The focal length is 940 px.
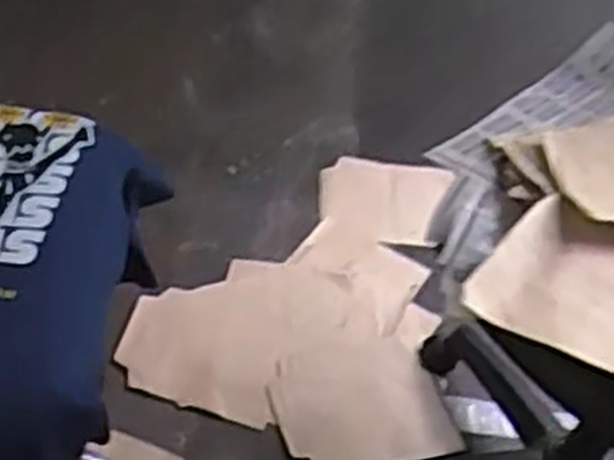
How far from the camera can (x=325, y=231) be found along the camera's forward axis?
6.479 ft

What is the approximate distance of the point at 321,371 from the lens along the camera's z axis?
169.6cm

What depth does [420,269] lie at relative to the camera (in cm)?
188.7

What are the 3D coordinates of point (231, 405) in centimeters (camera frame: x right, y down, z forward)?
(-13.4, 30.1, 162.0)

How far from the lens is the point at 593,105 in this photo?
4.482ft

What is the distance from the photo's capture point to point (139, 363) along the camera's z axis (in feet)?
5.319

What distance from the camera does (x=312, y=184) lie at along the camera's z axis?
82.25 inches

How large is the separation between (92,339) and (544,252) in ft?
1.537

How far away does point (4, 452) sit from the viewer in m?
0.914

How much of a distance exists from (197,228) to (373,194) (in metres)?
0.391

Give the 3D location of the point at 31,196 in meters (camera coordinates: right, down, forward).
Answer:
(-0.336, -0.041, 1.107)

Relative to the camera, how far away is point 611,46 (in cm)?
138.7

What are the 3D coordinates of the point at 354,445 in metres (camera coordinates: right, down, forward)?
(0.068, 0.350, 1.573)

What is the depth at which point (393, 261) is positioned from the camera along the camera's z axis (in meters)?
1.898

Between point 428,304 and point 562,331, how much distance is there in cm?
96.3

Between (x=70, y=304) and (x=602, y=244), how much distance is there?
54.9cm

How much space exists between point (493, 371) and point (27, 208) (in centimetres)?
90.3

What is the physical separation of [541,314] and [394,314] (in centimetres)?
90.7
